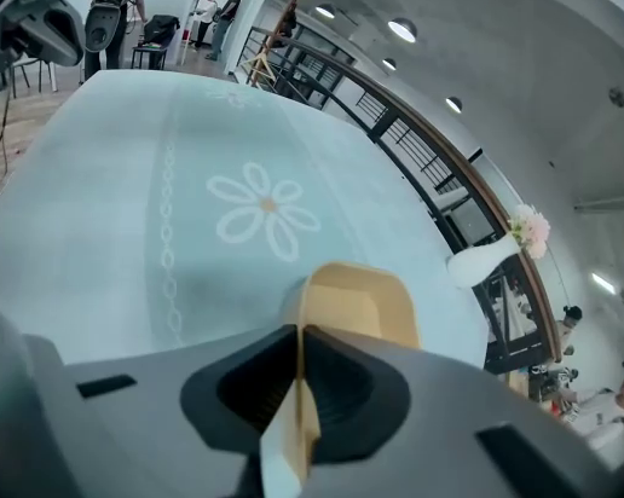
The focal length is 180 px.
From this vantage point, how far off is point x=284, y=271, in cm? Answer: About 20.1 centimetres
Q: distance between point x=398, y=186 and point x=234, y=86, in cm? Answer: About 61.2 centimetres
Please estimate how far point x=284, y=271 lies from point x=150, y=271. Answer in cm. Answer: About 13.3 centimetres
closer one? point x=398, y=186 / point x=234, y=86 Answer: Point x=234, y=86
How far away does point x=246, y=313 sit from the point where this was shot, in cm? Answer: About 15.8 centimetres
